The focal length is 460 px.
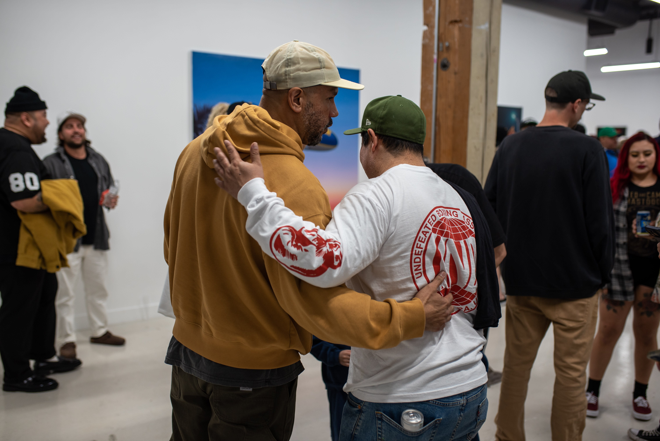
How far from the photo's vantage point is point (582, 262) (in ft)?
7.13

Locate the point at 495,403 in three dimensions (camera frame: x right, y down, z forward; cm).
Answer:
(109, 120, 304)

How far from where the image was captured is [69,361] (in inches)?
137

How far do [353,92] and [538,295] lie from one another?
12.2ft

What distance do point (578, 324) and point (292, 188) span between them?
1.75 metres

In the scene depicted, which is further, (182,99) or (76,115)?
(182,99)

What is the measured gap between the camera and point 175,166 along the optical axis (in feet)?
5.02

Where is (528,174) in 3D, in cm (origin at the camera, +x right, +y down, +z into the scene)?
(97, -22, 224)

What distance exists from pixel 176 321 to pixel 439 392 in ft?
2.68

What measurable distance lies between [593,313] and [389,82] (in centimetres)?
410

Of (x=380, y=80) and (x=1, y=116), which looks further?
(x=380, y=80)

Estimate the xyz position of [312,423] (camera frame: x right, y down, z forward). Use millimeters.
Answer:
(-108, 1232, 2805)

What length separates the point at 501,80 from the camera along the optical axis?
6.86 m

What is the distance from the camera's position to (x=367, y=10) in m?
5.43

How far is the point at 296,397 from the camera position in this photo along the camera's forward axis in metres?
2.79

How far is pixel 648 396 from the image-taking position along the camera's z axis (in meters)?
3.17

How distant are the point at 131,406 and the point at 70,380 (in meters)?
0.66

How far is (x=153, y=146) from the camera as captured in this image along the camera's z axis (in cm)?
445

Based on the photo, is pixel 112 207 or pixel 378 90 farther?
pixel 378 90

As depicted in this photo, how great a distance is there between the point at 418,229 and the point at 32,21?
4123 mm

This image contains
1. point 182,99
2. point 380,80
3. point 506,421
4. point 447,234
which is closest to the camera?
point 447,234

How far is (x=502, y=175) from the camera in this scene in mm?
2391

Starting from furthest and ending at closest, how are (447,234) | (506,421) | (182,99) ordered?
1. (182,99)
2. (506,421)
3. (447,234)
